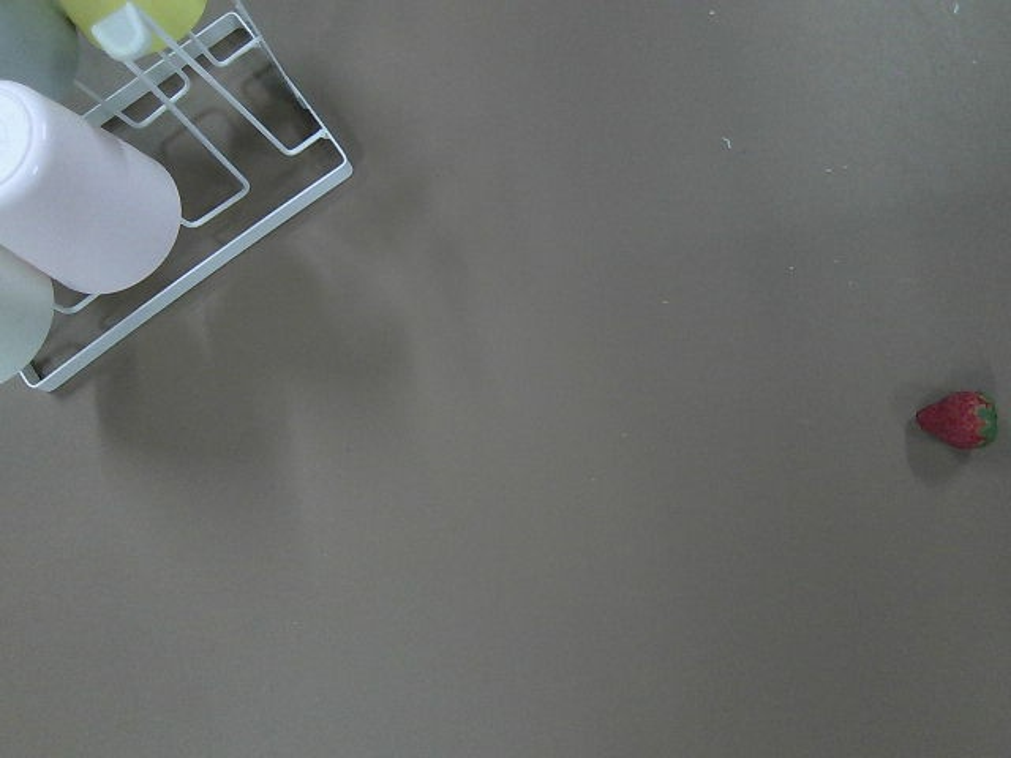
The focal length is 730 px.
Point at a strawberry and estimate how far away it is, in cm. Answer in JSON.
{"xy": [959, 419], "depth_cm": 37.4}
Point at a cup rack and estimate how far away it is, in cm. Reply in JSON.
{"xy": [114, 109], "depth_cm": 45.1}
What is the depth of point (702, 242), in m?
0.426
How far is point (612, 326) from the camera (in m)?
0.421
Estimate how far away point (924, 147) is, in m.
0.428
